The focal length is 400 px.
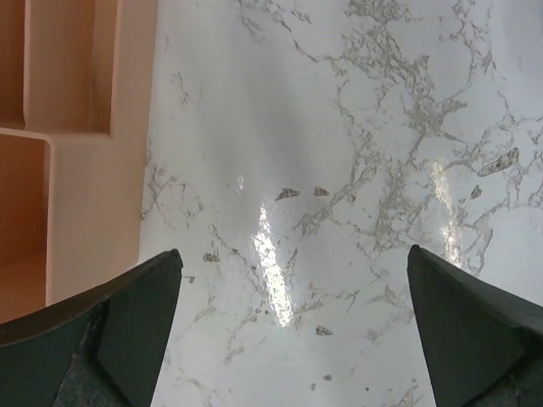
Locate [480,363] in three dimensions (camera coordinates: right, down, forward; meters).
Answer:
(0.048, 0.037, 0.087)

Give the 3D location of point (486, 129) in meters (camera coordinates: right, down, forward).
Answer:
(0.124, -0.043, 0.223)

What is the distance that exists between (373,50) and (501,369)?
188mm

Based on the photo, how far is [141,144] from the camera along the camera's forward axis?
0.237m

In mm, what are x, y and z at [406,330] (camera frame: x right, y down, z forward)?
(87, 81, 248)

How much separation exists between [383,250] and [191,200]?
4.79 inches

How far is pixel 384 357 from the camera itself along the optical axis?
0.829 feet

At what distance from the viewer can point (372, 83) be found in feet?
0.739

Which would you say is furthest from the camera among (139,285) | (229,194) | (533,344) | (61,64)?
(229,194)

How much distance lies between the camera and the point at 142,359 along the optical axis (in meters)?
0.114

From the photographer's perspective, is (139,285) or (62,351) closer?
(62,351)

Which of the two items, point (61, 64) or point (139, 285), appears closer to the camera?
point (139, 285)

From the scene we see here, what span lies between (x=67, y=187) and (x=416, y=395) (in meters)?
0.240

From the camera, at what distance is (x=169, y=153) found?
9.59 inches

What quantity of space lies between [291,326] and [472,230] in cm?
12.7

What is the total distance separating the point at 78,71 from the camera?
0.707 feet

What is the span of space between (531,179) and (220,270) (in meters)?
0.195

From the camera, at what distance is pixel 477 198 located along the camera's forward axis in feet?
0.755

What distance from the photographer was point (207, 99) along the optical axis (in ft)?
0.774

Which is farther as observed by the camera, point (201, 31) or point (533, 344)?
point (201, 31)

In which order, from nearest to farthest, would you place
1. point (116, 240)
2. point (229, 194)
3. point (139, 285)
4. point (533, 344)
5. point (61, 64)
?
point (533, 344) → point (139, 285) → point (61, 64) → point (116, 240) → point (229, 194)

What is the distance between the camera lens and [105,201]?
0.203 metres

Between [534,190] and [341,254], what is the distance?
0.121 meters
